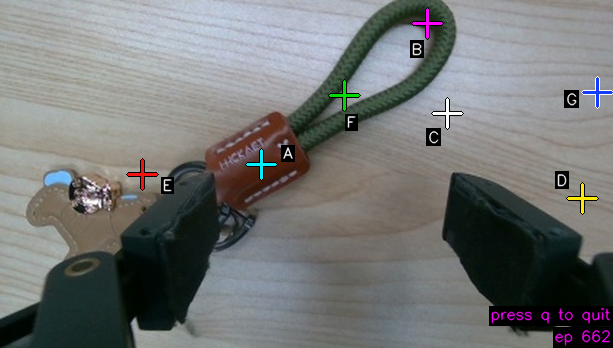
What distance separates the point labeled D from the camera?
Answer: About 11.9 centimetres.
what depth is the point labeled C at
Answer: About 11.6 centimetres.
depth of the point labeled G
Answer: About 11.2 centimetres.
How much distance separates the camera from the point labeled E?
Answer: About 12.6 centimetres.
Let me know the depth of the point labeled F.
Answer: About 11.7 centimetres.
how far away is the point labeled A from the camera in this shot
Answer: About 11.0 centimetres.
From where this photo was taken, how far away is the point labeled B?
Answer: About 11.2 centimetres.
